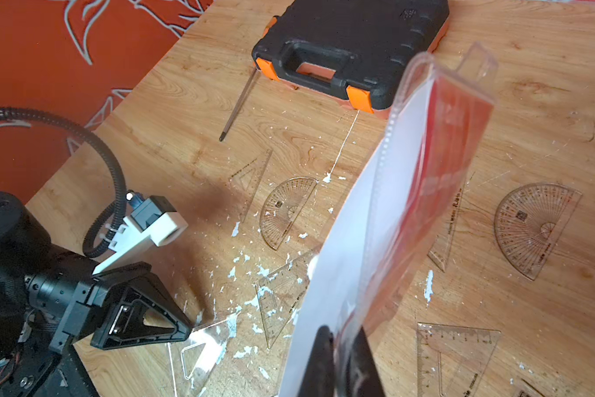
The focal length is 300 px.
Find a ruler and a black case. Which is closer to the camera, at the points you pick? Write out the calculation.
Ruler: at (536, 210), depth ≈ 29.9 cm
Black case: at (351, 28), depth ≈ 43.5 cm
Compare the depths: 29.9 < 43.5
Closer: ruler
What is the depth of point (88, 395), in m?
0.354
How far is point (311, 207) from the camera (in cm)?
38.2
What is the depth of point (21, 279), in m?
0.280
